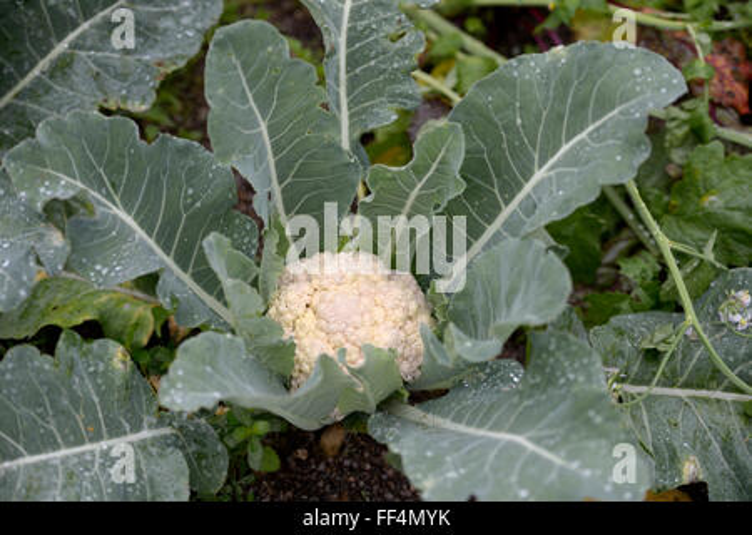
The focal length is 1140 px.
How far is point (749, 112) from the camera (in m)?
1.381
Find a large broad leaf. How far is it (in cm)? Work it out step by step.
Position in the image: (517, 430)
Edges: (380, 440), (617, 420)
Span in the image = √((617 − 380)² + (440 − 420)²) = 238 px
Physical span ≈ 19.6 cm
Distance from the camera = focal length × physical span / span in the image = 1140 × 19.6 / 238 = 93.9 cm
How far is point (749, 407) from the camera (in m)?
1.116
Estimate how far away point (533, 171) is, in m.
1.073
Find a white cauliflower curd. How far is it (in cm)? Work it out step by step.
Position in the image: (350, 311)
Edges: (273, 300), (431, 323)
Span in the image = √((431 − 273)² + (323 − 300)²) = 160 px
Physical span ≈ 15.2 cm
Distance from the camera = focal length × physical span / span in the image = 1140 × 15.2 / 160 = 108.3 cm
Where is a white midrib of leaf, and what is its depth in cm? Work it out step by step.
Position in the image: (152, 246)
Edges: (30, 166), (231, 316)
Span in the image = √((231 − 30)² + (316 − 166)²) = 251 px
Physical span ≈ 24.5 cm
Distance from the camera = focal length × physical span / span in the image = 1140 × 24.5 / 251 = 111.3 cm
